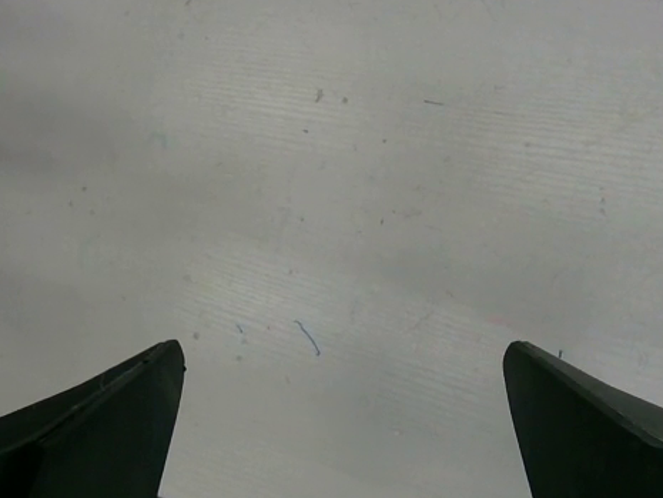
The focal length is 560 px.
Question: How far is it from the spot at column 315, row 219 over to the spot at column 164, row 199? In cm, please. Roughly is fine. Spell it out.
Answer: Ten centimetres.

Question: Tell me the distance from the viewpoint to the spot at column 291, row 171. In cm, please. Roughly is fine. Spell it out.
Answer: Thirty-two centimetres.

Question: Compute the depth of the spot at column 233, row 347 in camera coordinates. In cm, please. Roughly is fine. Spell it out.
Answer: Thirty-four centimetres.

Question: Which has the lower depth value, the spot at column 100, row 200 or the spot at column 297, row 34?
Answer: The spot at column 297, row 34.

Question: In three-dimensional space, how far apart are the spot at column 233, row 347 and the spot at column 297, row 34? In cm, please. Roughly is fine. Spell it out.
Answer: Eighteen centimetres.

